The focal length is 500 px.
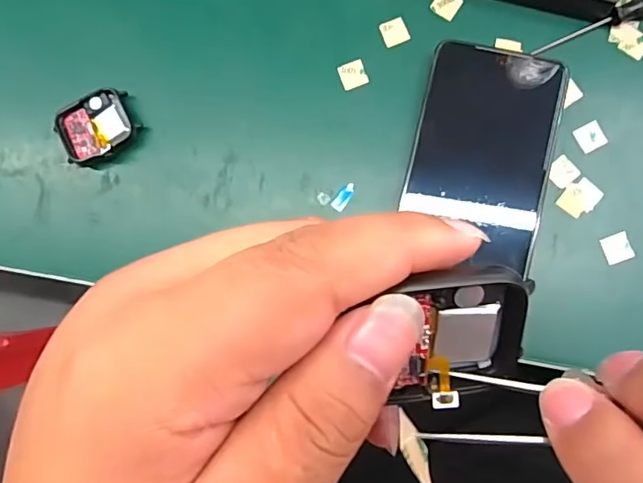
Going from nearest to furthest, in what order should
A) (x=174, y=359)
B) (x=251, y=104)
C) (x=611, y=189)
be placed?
(x=174, y=359) < (x=611, y=189) < (x=251, y=104)

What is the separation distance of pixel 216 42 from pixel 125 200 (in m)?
0.113

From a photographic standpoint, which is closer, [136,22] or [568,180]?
[568,180]

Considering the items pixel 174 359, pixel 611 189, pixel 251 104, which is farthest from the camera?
pixel 251 104

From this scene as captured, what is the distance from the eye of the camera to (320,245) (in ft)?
0.341

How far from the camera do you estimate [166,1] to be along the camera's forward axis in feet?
1.085

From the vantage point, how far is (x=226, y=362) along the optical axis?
0.095m

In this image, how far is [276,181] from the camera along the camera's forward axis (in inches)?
12.08

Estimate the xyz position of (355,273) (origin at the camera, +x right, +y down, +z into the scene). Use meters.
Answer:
(0.007, 0.006, 0.104)

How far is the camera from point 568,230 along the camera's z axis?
28.0 centimetres

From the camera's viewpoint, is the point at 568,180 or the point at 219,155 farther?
the point at 219,155

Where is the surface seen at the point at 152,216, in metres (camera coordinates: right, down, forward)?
(-0.101, -0.015, 0.314)

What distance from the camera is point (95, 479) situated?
0.303 ft

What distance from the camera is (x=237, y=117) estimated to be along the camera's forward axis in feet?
1.025

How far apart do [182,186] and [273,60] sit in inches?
3.75

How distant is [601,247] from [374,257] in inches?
8.98

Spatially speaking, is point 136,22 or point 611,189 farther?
point 136,22

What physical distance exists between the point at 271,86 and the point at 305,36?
38 millimetres

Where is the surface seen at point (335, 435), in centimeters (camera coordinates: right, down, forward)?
(0.3, 3.9, 10.1)

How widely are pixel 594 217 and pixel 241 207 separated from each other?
208 mm

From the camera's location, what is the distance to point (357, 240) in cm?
10.6

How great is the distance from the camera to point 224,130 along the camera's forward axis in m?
0.312

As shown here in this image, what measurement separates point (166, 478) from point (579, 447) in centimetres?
8.6
